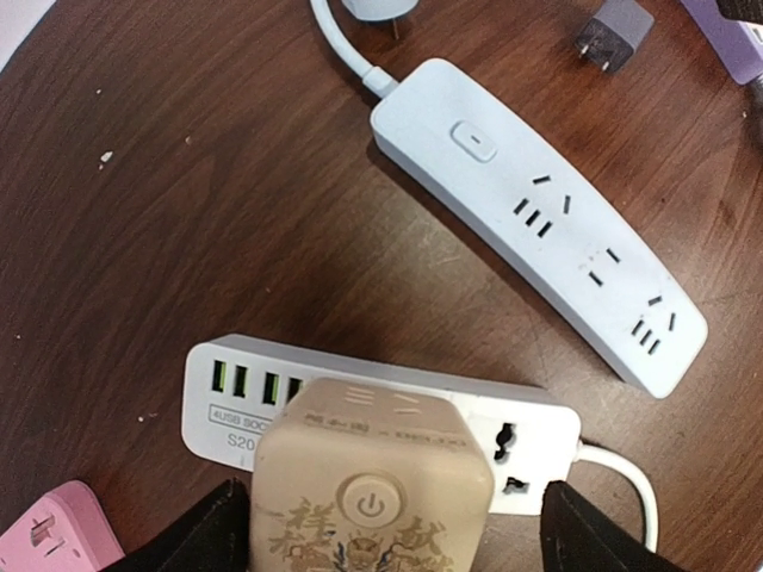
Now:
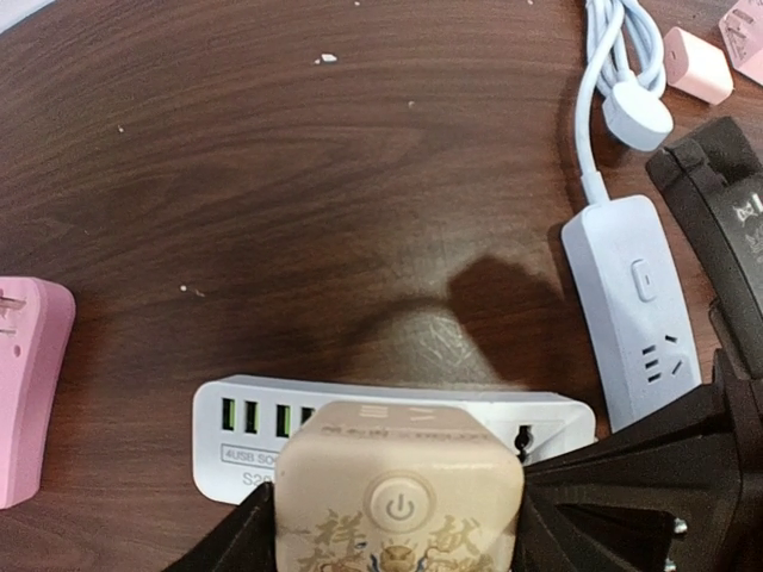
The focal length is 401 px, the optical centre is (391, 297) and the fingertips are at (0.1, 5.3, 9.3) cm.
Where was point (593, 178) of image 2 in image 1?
[372, 75]
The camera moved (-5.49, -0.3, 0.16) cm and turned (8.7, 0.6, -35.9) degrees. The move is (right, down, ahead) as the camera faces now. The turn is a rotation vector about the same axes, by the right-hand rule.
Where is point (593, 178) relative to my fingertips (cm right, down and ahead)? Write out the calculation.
In image 1: (372, 75)
Lens distortion: too large to triangulate
Estimated depth ≈ 16.7 cm
Right of the camera ≈ 9.5 cm
Down from the camera ≈ -5.6 cm
From the fingertips = (right, down, depth) − fingertips = (9.5, -5.6, 16.7) − (0.1, 5.3, 9.3) = (9.4, -10.9, 7.4) cm
Would closing now pinch that exact spot? no
